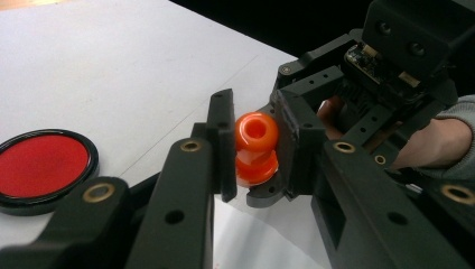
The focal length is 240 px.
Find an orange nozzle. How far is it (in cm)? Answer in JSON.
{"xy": [255, 126], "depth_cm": 10.1}
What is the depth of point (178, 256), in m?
0.042
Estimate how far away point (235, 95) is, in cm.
31.9
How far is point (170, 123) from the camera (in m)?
0.251
